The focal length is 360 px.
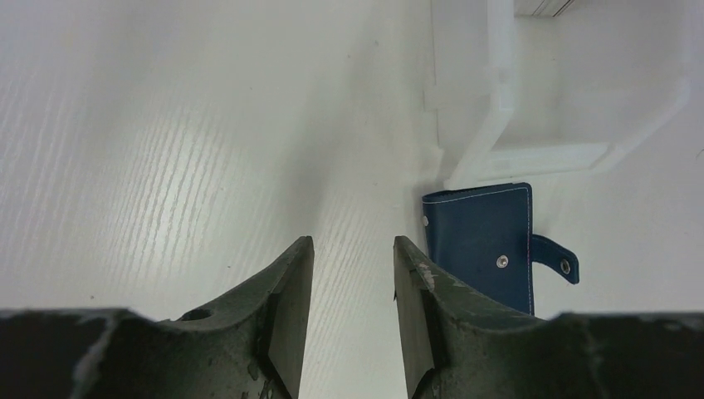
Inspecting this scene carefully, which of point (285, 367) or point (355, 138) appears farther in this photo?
point (355, 138)

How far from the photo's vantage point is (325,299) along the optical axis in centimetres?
23.2

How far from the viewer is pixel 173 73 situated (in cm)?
19.5

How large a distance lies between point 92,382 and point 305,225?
19.3 cm

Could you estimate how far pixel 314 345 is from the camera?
0.768ft

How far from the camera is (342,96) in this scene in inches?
8.67

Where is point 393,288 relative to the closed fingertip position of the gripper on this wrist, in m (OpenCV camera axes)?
(0.026, 0.041, 0.094)

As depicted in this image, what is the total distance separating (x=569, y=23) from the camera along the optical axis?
255 millimetres

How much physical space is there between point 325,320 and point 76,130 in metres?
0.18

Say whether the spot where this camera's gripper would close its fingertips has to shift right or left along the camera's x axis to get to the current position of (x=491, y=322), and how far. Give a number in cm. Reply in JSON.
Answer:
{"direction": "right", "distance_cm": 2.6}

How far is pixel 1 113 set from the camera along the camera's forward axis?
6.99 inches

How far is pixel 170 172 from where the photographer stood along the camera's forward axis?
200mm

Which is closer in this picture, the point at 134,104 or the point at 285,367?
the point at 285,367

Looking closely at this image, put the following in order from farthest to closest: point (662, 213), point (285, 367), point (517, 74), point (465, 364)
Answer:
point (662, 213)
point (517, 74)
point (285, 367)
point (465, 364)

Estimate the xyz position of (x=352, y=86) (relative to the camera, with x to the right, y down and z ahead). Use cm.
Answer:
(-0.3, -7.0, 22.1)

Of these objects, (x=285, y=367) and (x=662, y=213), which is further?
(x=662, y=213)

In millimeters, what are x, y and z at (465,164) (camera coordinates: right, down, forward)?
(61, -21, 202)

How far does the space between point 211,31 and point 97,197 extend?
0.11 meters

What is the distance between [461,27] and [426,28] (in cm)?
2.5

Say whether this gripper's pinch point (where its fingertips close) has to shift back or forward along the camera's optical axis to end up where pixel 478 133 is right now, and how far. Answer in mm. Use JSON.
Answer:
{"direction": "forward", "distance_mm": 35}

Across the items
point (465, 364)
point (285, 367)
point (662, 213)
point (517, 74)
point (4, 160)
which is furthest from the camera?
point (662, 213)

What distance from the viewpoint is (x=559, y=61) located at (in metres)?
0.26

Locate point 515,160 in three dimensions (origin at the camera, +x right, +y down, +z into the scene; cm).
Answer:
(9.2, -2.3, 20.7)

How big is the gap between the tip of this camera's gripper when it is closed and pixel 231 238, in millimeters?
97

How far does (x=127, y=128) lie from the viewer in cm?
19.2

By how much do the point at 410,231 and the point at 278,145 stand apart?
0.10m

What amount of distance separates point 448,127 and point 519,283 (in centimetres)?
12.0
